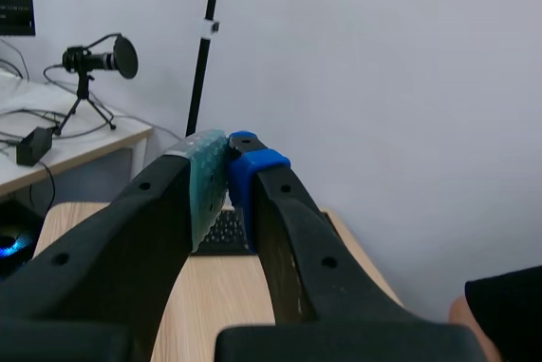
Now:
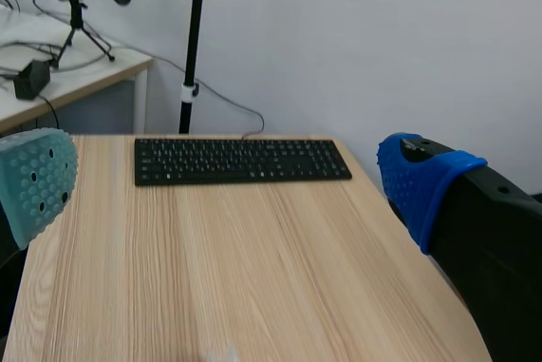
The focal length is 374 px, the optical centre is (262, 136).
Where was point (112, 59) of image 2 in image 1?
[113, 128]
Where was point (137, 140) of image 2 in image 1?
hidden
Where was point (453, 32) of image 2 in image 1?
[439, 112]
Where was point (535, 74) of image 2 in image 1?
[520, 152]
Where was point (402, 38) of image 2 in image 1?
[392, 116]
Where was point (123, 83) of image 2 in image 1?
[122, 150]
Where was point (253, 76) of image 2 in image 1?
hidden
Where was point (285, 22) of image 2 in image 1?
[281, 98]
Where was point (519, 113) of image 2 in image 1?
[508, 189]
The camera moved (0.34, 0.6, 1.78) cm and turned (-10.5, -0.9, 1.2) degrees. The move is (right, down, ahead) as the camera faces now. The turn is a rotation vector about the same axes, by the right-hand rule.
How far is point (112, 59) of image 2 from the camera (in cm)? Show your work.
Same point in image 1: (113, 128)
Lens distortion: small
With the camera's turn undone = (113, 128) rotated by (10.5, 0.9, -1.2) degrees = (116, 62)
Shift in x = 116 - 112 = 4 px, too small to triangulate
Depth by eye ≈ 92.4 cm
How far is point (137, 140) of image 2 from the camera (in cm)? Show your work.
Same point in image 1: hidden, so can't triangulate
Depth by eye ≈ 68.2 cm
